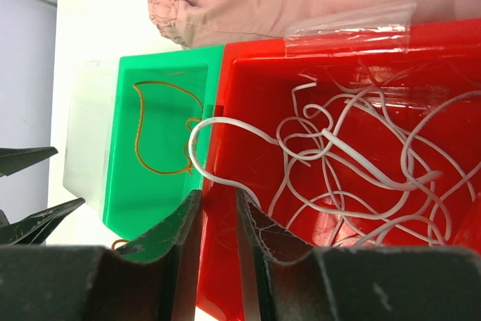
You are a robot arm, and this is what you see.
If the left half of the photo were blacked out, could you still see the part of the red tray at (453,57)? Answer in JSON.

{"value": "yes"}

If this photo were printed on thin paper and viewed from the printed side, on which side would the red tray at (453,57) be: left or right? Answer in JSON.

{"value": "right"}

